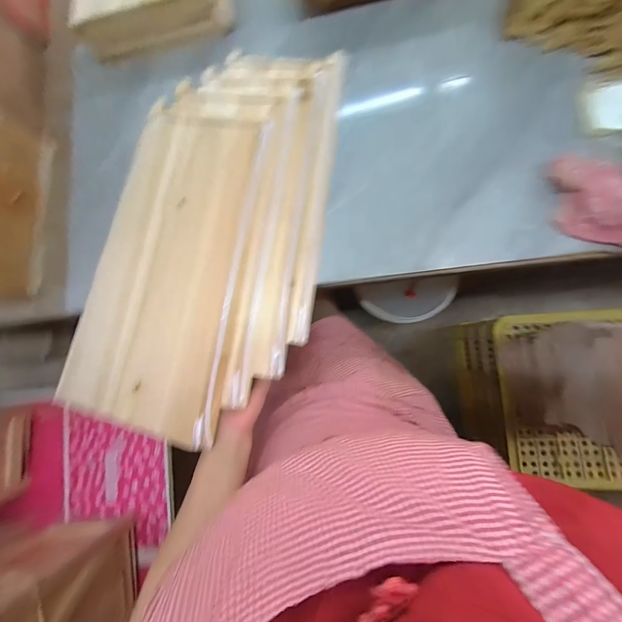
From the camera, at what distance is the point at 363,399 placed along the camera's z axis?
1.486 feet

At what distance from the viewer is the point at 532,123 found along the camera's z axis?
0.405m

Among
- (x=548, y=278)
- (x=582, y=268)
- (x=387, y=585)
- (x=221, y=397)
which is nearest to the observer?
(x=387, y=585)

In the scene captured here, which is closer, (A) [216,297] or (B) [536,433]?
(A) [216,297]

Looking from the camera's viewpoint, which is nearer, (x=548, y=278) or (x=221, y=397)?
(x=221, y=397)

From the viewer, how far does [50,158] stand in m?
0.541

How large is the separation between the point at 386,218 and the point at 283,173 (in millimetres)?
166

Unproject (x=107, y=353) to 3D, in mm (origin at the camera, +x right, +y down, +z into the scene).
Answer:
(-274, 57, 398)

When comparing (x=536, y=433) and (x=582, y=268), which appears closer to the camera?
(x=536, y=433)

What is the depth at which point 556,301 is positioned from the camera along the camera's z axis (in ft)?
2.866

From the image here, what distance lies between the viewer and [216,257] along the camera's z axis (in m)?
0.394

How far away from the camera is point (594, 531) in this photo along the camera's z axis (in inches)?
6.75

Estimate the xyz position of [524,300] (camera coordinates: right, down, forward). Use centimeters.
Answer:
(68.6, -3.3, 94.7)

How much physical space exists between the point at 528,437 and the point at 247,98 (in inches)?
35.63

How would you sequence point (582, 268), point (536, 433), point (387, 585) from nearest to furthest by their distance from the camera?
point (387, 585) < point (536, 433) < point (582, 268)

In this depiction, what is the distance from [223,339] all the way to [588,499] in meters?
0.356

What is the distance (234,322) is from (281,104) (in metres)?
0.312

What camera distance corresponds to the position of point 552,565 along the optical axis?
0.144 meters

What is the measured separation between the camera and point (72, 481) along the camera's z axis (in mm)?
727

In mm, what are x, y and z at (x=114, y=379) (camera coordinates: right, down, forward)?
(-263, 92, 395)

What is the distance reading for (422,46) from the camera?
0.452m

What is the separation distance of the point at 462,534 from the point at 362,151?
462mm

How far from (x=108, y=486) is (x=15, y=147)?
0.743m
